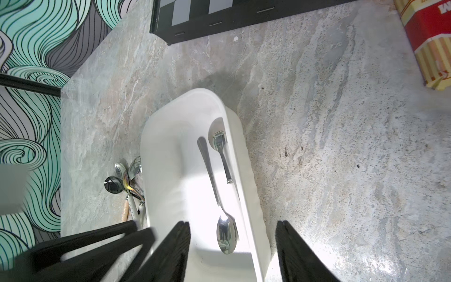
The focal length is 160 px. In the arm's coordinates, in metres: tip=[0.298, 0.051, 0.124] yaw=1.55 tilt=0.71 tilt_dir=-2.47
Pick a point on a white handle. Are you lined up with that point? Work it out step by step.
White handle: pixel (225, 166)
Going straight down, the gripper lands at: (275, 187)
Gap right in the picture ≈ -0.069 m
Gap up in the picture ≈ 0.023 m
Picture right, in the arm's axes = (cos(yaw), sin(yaw)) = (cos(1.55), sin(1.55)) = (0.021, 1.000)
Picture up, in the arm's axes = (-sin(yaw), cos(yaw)) = (-1.000, 0.021)
Move = gap right · picture right + gap up · picture up = -0.069 · (0.021, 1.000) + 0.023 · (-1.000, 0.021) = (-0.024, -0.069) m
Target = tip + move = (0.298, 0.051) + (-0.024, -0.069) = (0.274, -0.018) m
Length of the move = √((-0.024)² + (-0.069)²) = 0.073 m
Lined up (within 0.02 m)? 0.073 ≥ 0.02, so no
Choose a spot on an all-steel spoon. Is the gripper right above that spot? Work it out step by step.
All-steel spoon: pixel (212, 180)
Going straight down, the gripper lands at: (275, 187)
Gap right in the picture ≈ -0.094 m
Gap up in the picture ≈ 0.000 m
Picture right, in the arm's axes = (cos(yaw), sin(yaw)) = (cos(1.55), sin(1.55)) = (0.021, 1.000)
Picture up, in the arm's axes = (-sin(yaw), cos(yaw)) = (-1.000, 0.021)
Move = gap right · picture right + gap up · picture up = -0.094 · (0.021, 1.000) + 0.000 · (-1.000, 0.021) = (-0.002, -0.094) m
Target = tip + move = (0.298, 0.051) + (-0.002, -0.094) = (0.296, -0.043) m
Length of the move = √((-0.002)² + (-0.094)²) = 0.094 m
Lined up (within 0.02 m)? 0.094 ≥ 0.02, so no
